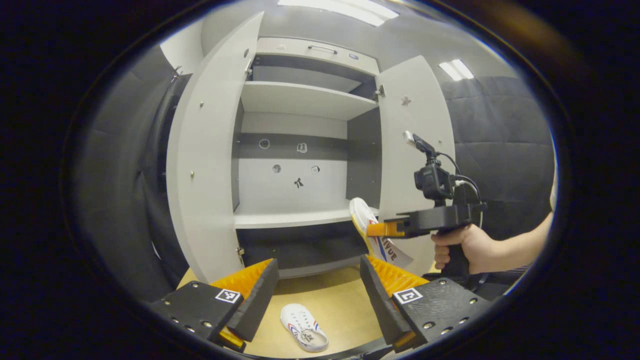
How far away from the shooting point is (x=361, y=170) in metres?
0.653

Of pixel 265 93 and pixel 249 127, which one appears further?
pixel 249 127

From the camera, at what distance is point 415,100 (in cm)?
36.4

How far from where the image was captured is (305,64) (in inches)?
17.93

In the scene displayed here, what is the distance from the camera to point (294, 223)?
0.433m

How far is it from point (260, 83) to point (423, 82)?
50.0cm

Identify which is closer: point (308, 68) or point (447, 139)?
point (447, 139)

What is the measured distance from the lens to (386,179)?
0.511 meters

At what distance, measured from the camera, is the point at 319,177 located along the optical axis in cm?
72.3

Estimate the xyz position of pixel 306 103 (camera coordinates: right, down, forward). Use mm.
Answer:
(-57, -337, 542)

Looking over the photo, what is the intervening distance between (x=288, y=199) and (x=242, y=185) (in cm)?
21.0

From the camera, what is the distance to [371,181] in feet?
1.955

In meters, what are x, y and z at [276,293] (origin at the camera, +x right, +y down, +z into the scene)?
(-0.161, 0.459, 0.420)

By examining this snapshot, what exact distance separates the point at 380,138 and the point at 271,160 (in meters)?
0.446

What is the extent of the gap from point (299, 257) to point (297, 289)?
0.150m

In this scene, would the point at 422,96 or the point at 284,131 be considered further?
the point at 284,131

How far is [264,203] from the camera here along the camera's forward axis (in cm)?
64.7
